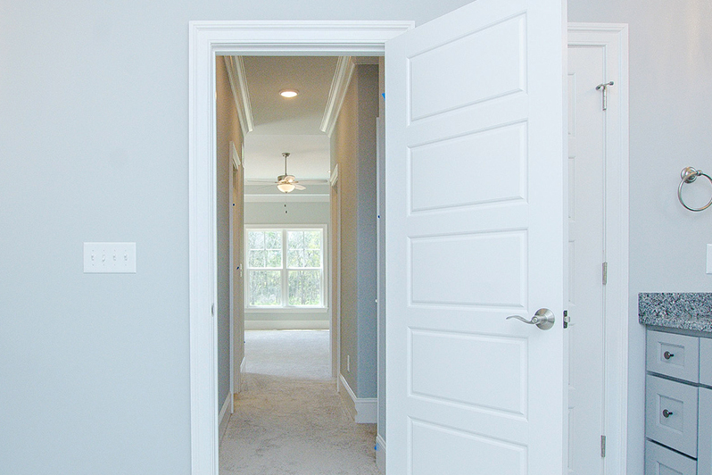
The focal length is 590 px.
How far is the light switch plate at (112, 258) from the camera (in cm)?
238.1
